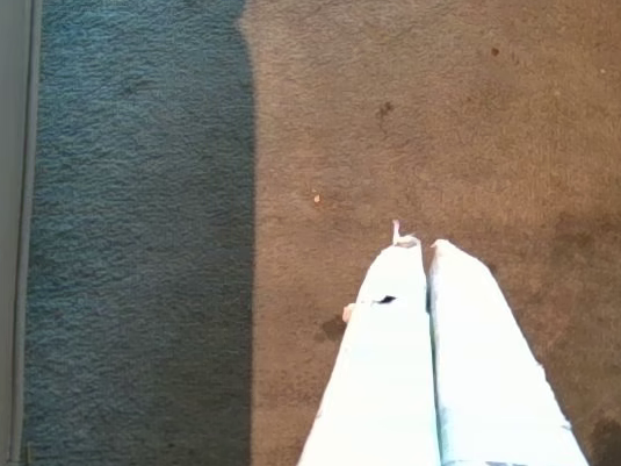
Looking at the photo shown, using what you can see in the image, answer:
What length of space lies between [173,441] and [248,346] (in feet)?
0.34

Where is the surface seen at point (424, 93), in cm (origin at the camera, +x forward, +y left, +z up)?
(65.6, -9.9, 11.8)

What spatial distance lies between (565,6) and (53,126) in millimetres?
453

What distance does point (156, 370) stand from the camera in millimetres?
641

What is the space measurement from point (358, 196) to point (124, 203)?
7.91 inches

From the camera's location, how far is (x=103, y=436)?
63.6cm

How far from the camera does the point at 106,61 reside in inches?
26.89

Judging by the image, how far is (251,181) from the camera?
0.66 m

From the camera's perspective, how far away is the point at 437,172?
0.65 metres

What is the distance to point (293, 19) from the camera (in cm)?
67.5

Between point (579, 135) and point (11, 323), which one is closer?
point (11, 323)

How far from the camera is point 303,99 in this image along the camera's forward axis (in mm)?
664

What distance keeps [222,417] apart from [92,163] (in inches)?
9.71

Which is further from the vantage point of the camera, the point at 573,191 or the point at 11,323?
the point at 573,191

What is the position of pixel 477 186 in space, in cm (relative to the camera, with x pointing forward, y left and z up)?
(64.1, -14.3, 3.8)

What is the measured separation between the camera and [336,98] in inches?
26.06

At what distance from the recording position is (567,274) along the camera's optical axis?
0.62m

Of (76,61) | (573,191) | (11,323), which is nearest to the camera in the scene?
(11,323)

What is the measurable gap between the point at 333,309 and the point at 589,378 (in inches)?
8.75

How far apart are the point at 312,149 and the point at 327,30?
0.10 meters

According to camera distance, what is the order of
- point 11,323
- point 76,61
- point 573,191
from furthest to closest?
point 76,61
point 573,191
point 11,323

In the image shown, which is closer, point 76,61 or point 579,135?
point 579,135

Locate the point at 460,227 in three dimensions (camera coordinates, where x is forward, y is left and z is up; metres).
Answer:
(0.634, -0.128, 0.003)
